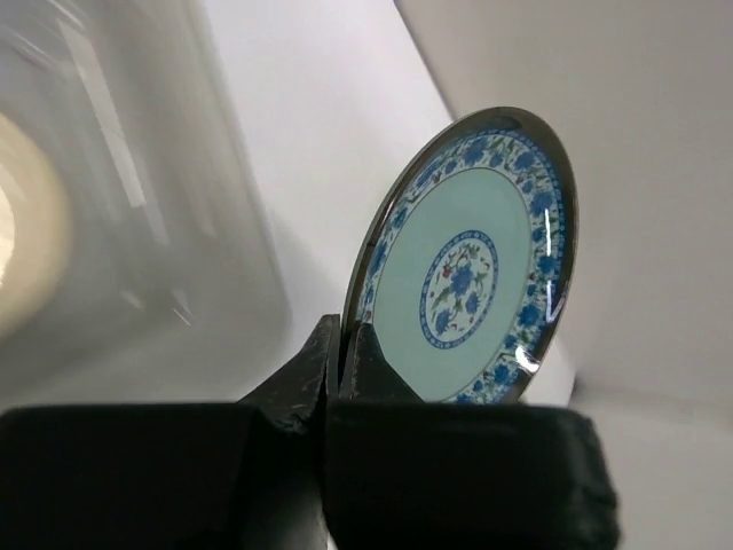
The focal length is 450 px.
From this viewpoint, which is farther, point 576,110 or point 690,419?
point 690,419

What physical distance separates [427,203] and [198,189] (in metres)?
0.247

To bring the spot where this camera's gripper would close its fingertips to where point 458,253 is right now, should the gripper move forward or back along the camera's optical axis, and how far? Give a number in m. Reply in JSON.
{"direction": "forward", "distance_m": 0.046}

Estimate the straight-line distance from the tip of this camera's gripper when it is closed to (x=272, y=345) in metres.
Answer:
0.277

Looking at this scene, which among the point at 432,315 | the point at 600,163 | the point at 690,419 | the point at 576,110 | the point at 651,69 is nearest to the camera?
the point at 432,315

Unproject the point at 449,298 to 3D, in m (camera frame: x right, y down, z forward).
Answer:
(0.037, 0.008, 0.199)

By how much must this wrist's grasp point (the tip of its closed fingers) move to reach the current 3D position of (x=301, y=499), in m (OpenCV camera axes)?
(-0.003, 0.014, -0.088)

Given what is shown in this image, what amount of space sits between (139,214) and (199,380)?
0.453ft

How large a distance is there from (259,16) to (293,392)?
403mm

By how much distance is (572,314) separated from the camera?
2.659 feet

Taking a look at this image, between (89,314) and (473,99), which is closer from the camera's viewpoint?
(89,314)

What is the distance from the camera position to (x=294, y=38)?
417mm

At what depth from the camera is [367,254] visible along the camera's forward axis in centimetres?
14.2

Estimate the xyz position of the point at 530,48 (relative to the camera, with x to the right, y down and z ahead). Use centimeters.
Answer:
(17.9, -25.1, 48.6)

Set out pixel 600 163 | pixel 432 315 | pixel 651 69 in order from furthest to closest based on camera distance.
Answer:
pixel 600 163, pixel 651 69, pixel 432 315

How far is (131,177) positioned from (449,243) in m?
0.250

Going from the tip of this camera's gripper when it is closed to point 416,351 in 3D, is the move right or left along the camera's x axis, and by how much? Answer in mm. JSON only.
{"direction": "right", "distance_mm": 27}

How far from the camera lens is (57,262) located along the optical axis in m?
0.289

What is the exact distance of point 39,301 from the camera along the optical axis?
284mm

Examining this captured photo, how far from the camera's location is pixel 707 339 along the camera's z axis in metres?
0.685

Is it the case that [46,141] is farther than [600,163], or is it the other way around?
[600,163]

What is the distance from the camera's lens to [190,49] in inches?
13.71

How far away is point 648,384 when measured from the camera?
2.803 feet

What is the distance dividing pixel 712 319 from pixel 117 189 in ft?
2.512

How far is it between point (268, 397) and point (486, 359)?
0.165 meters

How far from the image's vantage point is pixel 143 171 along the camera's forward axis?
1.073ft

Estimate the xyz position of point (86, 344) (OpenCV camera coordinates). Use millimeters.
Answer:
(-191, 44, 304)
